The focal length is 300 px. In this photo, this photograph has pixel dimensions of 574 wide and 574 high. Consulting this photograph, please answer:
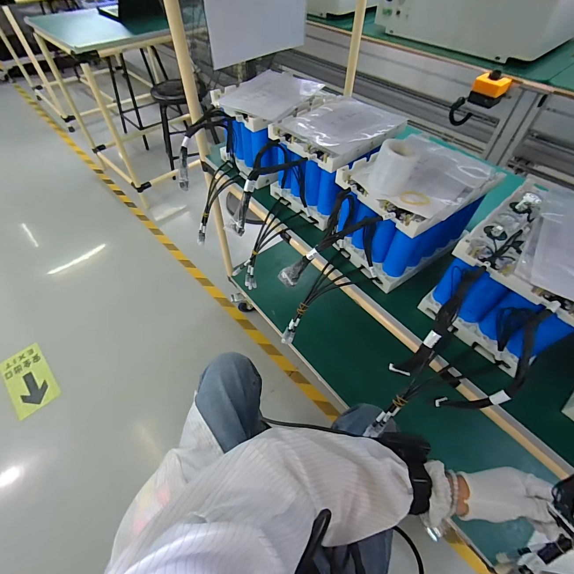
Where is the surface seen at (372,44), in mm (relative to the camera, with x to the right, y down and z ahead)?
(309, -881, 1094)

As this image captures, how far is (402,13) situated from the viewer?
39.74 inches

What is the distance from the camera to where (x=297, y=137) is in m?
0.574

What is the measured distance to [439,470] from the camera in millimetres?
390

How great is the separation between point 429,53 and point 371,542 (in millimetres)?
1320

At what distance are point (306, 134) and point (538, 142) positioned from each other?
1449 mm

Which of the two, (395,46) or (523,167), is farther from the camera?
(523,167)

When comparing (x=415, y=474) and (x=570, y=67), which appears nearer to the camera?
(x=415, y=474)

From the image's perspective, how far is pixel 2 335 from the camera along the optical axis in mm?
1500

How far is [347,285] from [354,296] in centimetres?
2.7

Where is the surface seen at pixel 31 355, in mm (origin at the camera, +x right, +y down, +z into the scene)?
(-1032, 278, 1215)

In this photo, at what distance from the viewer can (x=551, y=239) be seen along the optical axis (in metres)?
0.403

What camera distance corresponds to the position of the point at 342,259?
60.6 centimetres

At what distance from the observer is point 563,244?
0.397m

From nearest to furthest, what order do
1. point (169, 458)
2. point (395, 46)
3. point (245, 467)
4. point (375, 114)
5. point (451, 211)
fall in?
point (245, 467)
point (451, 211)
point (169, 458)
point (375, 114)
point (395, 46)

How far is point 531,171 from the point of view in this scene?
137.3 cm

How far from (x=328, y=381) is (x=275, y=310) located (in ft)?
1.023

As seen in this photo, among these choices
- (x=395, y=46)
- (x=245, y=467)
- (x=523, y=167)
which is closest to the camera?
(x=245, y=467)

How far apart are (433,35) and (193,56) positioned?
90.4cm

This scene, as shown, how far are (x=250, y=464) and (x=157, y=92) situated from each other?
2.029 meters

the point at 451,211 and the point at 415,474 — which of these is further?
the point at 451,211

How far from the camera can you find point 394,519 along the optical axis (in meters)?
0.353

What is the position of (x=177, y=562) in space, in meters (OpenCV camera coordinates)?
(-0.063, 0.159, 0.174)
